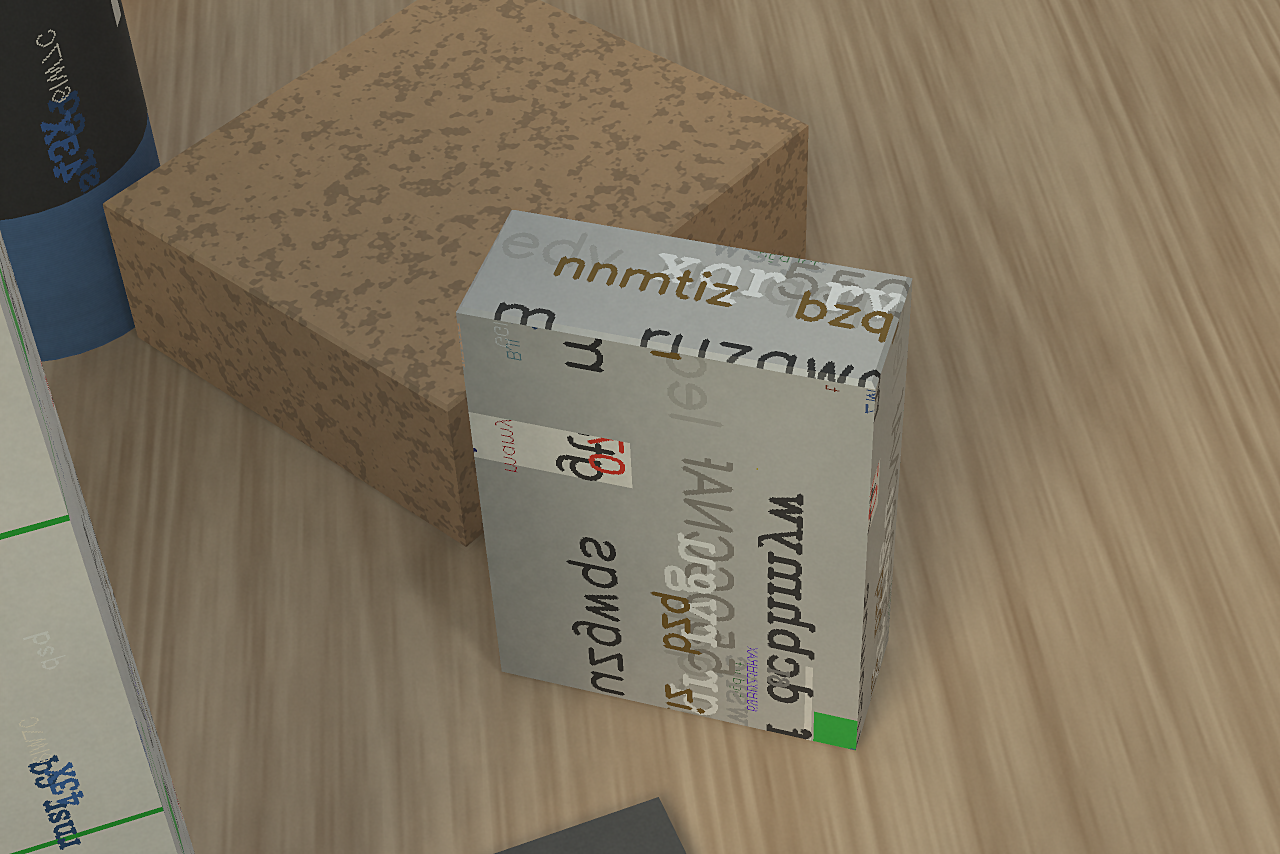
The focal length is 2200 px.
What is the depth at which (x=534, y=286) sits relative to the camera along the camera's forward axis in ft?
1.163

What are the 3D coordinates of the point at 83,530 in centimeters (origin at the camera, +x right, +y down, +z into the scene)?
(-6.9, 1.3, 27.2)

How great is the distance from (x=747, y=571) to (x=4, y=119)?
18.0cm

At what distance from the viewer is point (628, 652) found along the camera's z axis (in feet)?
1.312

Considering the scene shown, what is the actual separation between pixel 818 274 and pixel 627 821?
0.105m

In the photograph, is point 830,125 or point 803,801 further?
point 830,125

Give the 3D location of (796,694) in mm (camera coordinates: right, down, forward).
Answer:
(28, 48, 394)

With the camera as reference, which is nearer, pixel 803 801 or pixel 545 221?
pixel 545 221

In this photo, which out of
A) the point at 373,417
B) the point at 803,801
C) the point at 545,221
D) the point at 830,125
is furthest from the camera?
the point at 830,125

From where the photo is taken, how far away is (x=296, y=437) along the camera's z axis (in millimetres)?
462

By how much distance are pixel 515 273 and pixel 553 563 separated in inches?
2.31

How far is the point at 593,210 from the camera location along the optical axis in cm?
45.1

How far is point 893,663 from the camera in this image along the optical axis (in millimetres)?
415

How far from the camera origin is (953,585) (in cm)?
42.8

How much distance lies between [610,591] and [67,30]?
16.0cm

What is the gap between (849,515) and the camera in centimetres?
35.7

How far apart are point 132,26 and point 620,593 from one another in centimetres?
26.2

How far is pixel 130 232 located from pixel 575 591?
13.5 centimetres

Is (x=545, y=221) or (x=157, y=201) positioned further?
(x=157, y=201)

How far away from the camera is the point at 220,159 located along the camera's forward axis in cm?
46.8

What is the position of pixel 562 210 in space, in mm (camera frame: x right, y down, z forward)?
(-16, -44, 452)

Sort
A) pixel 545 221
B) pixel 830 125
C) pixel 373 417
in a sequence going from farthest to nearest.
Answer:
pixel 830 125 > pixel 373 417 > pixel 545 221

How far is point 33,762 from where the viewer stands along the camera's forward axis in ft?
0.852
